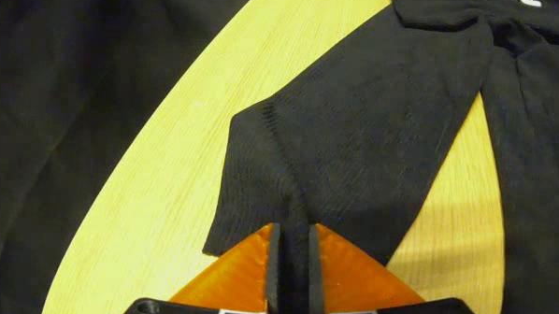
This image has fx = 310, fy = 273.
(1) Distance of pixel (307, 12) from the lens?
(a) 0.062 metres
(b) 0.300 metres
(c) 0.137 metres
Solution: (b)
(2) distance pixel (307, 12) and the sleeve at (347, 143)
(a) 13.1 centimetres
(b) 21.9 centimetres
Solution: (b)
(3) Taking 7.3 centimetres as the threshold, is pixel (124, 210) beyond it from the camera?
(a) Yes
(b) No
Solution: (a)
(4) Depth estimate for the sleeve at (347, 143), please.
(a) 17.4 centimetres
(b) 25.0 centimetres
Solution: (a)
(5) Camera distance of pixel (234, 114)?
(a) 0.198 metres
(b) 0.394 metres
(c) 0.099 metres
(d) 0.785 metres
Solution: (a)
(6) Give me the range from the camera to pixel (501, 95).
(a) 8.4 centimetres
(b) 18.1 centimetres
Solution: (b)
